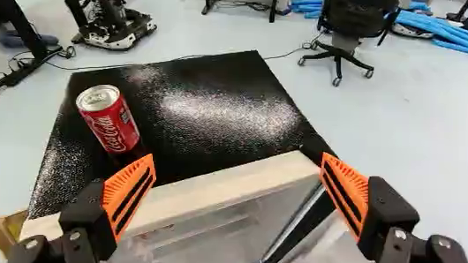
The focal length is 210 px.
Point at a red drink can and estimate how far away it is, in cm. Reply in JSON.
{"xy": [101, 106], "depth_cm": 29.3}
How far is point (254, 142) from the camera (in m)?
0.38
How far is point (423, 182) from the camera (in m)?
1.24
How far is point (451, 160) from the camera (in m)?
1.36
